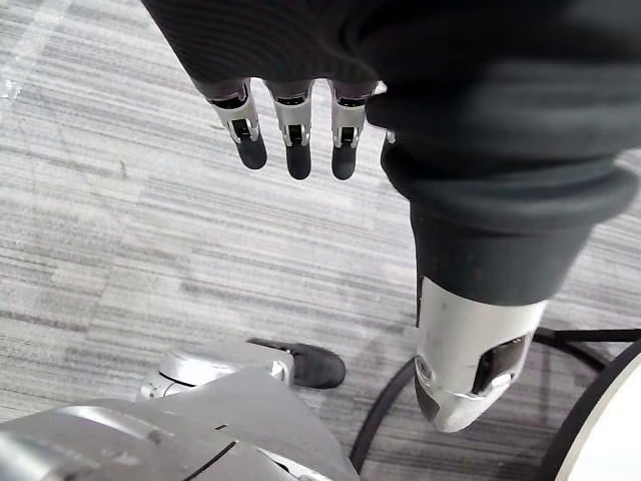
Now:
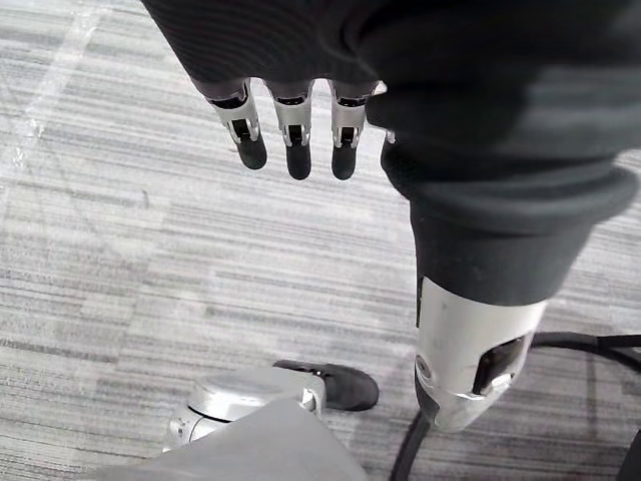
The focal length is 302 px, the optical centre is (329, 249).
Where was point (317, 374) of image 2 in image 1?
[288, 352]
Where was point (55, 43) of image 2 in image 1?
[35, 2]
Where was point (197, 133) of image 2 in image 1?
[180, 107]
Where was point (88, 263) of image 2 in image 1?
[61, 231]
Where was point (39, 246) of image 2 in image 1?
[11, 211]
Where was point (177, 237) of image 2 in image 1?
[154, 212]
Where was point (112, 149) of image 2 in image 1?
[90, 117]
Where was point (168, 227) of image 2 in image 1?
[145, 201]
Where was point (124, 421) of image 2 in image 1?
[92, 389]
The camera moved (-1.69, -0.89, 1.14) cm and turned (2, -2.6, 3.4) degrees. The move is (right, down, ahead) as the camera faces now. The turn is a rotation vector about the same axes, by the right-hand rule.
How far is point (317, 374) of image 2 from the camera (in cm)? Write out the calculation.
In image 1: (288, 352)
Lens distortion: small
Without the rotation = (288, 352) rotated by (-2, 2.6, -3.4) degrees = (308, 365)
Parallax in x = 308 - 317 = -9 px, too small to triangulate
Estimated depth ≈ 49.3 cm
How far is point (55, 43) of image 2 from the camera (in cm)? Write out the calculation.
In image 1: (35, 2)
Lens distortion: too large to triangulate
Estimated depth ≈ 66.7 cm
